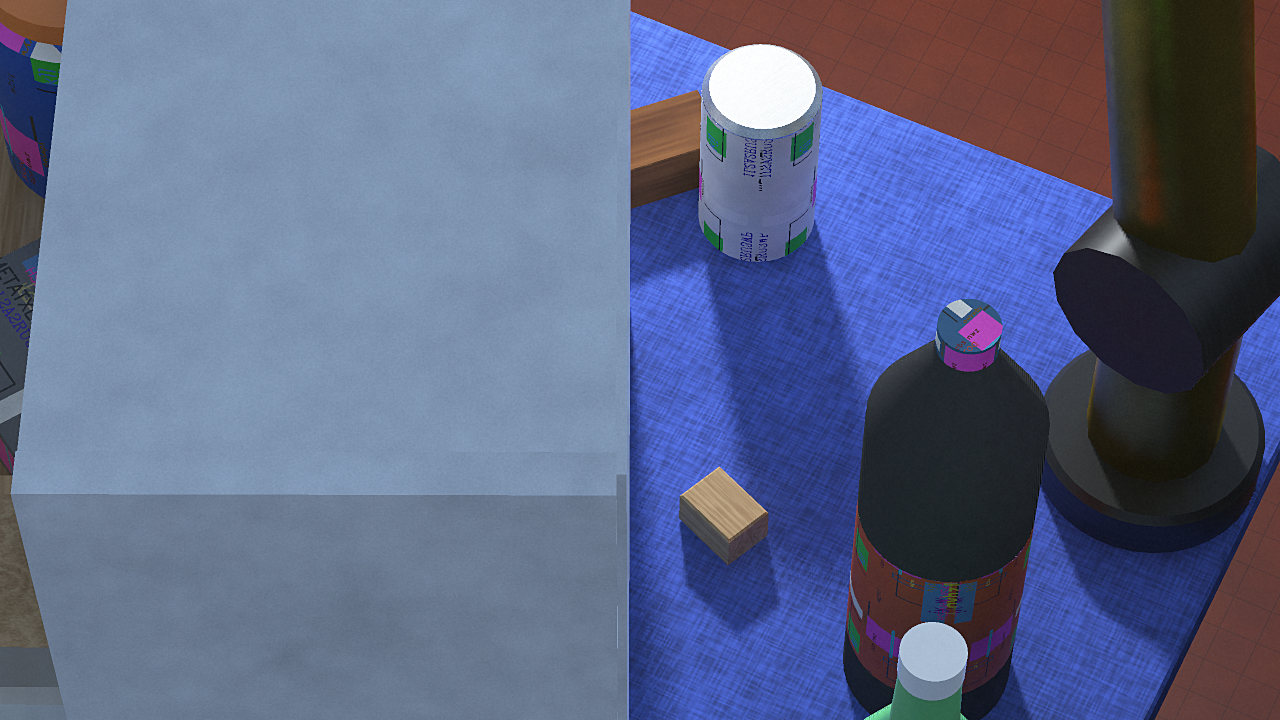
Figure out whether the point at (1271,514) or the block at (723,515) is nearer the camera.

The block at (723,515)

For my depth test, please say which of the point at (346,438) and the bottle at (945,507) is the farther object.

The bottle at (945,507)

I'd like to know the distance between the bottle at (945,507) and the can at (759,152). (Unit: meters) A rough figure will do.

0.3 metres

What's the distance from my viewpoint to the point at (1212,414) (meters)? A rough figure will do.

2.0 metres

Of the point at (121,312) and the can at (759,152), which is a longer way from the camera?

The can at (759,152)

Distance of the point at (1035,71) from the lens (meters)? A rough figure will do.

3.1 metres

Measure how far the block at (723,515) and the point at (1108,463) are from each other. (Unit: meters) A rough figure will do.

0.2 metres

